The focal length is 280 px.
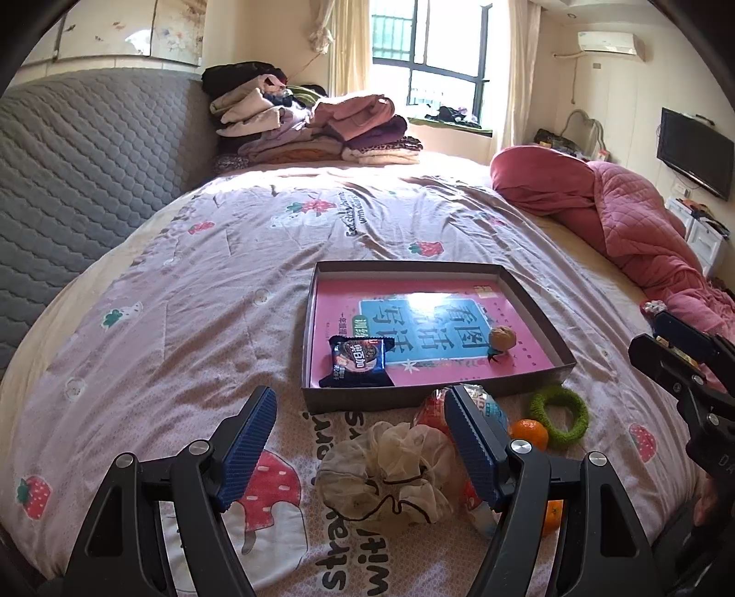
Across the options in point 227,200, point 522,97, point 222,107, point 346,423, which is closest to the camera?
point 346,423

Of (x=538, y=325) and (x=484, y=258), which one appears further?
(x=484, y=258)

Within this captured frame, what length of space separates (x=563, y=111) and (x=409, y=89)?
6.104 ft

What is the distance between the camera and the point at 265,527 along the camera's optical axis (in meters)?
0.16

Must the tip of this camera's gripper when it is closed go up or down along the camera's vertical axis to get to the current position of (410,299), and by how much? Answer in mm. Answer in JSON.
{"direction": "up", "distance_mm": 57}

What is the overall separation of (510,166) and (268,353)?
3.105 ft

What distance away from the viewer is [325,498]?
0.557 feet

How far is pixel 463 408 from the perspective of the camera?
0.10 meters

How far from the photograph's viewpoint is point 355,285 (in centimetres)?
40.5

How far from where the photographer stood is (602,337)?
0.34m

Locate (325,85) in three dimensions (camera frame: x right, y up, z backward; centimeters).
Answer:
(-35.1, 213.1, -197.9)

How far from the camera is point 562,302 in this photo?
15.17 inches

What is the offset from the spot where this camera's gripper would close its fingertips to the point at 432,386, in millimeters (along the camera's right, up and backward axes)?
(60, -27, -106)

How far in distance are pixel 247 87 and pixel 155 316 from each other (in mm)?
1234

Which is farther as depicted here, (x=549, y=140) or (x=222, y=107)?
(x=549, y=140)

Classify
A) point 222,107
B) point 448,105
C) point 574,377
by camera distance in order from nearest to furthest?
point 574,377 < point 222,107 < point 448,105

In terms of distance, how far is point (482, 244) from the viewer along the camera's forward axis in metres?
0.55

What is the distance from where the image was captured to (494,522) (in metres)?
0.14

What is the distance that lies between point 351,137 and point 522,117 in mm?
2352

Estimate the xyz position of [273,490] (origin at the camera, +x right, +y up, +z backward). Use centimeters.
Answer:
(-6.9, -13.5, -18.1)

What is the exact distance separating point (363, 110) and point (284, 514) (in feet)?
4.39

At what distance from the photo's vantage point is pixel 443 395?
218mm

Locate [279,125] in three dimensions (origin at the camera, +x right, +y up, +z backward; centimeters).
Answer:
(-36.3, 82.8, -99.9)

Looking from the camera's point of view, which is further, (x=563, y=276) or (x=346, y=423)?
(x=563, y=276)

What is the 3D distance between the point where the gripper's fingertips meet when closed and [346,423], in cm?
12.5

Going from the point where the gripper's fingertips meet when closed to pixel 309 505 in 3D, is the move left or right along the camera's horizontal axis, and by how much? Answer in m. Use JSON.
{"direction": "left", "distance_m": 0.040}

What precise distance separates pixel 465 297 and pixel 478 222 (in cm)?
32.4
